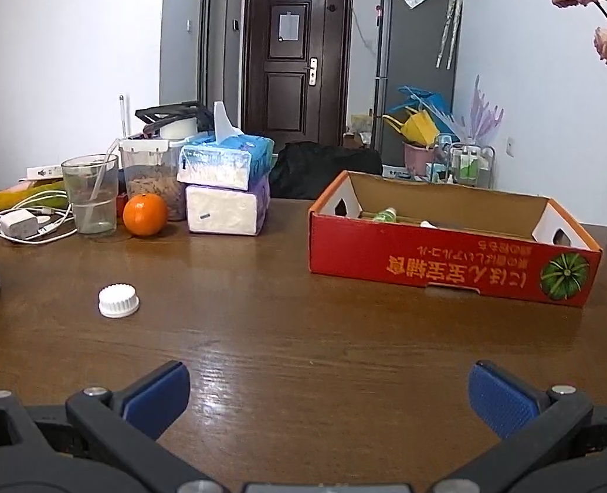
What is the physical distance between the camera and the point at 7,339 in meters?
0.35

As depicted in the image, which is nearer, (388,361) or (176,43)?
(388,361)

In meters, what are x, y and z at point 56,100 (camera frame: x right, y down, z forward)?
(-1.820, -1.068, 2.722)

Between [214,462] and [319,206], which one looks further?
[319,206]

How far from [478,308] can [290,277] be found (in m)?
0.21

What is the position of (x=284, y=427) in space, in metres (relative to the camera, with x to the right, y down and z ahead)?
(-0.014, 0.124, 0.283)

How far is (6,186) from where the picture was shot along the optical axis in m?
3.01

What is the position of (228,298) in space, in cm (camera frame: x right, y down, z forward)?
(-7.8, 5.3, 44.9)

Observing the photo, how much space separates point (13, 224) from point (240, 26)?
463.5 centimetres

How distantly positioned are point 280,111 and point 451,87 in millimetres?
2381

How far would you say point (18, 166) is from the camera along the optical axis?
2.94 meters

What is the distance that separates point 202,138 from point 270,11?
460.7 centimetres

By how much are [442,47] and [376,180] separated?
9.032ft

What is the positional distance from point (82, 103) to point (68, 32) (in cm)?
55.2

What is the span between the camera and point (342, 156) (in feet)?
6.29

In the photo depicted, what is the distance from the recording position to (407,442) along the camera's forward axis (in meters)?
0.27

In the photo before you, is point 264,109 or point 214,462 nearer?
point 214,462

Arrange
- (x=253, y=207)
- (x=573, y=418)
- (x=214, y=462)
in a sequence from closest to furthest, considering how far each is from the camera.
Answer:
(x=573, y=418), (x=214, y=462), (x=253, y=207)

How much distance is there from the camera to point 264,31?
457.0cm

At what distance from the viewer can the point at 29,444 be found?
66 mm

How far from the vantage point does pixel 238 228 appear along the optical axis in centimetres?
60.7

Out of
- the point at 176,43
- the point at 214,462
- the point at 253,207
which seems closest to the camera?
the point at 214,462

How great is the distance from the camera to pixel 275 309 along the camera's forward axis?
43.0 centimetres
